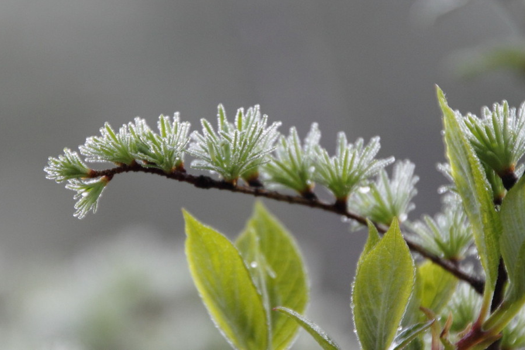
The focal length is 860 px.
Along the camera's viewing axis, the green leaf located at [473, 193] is 6.9 in out.
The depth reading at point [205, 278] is 7.9 in.
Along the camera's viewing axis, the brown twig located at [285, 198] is 7.6 in out.
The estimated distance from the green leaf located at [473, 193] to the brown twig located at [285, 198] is 1.6 in.
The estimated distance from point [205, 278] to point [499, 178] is 2.7 in.
